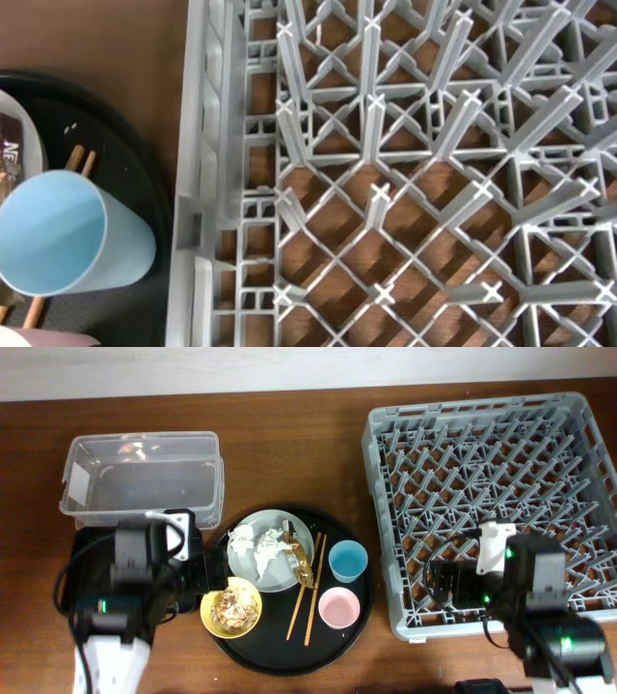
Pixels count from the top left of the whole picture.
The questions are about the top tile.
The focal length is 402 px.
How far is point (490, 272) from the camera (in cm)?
28.7
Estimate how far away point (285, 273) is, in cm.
30.7
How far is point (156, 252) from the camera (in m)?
0.320
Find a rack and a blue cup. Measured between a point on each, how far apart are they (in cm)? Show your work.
Rack: pixel (431, 185), depth ≈ 30.7 cm
Blue cup: pixel (62, 235), depth ≈ 28.9 cm
Difference in the image plane ≈ 27.5 cm
Depth difference = 30.7 − 28.9 = 1.8 cm
Total distance = √(difference in the image plane² + depth difference²) = √(27.5² + 1.8²) = 27.6 cm
